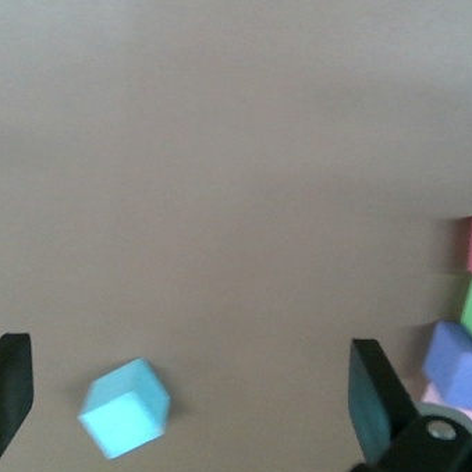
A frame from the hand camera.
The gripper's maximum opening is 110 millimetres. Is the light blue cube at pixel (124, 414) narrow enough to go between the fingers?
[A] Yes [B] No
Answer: A
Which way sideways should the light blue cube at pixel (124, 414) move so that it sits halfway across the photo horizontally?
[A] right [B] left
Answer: A
